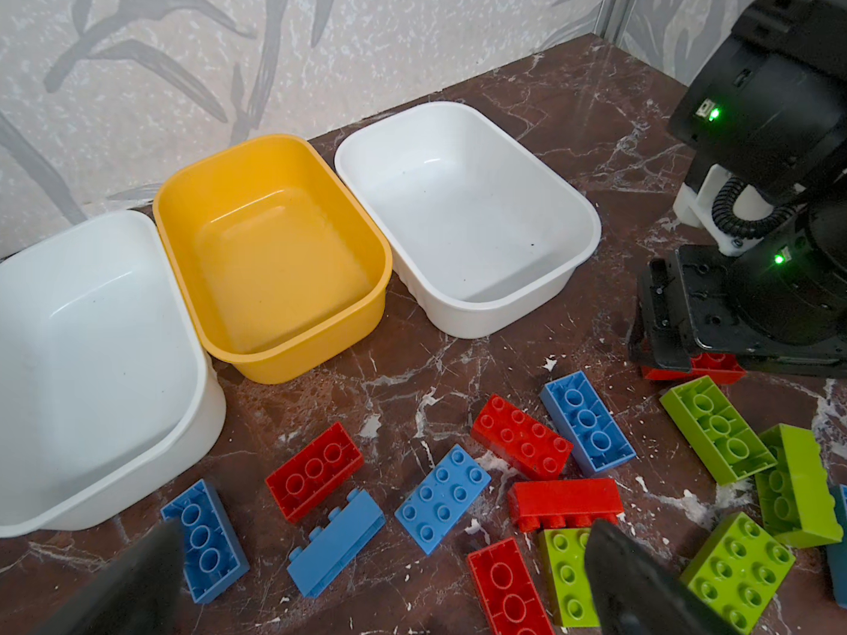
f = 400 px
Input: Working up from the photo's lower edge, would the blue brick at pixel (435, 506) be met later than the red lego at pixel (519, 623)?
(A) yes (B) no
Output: A
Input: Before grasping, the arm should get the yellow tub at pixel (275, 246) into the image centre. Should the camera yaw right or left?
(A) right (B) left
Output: B
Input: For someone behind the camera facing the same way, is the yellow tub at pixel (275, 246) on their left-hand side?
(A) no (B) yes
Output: B
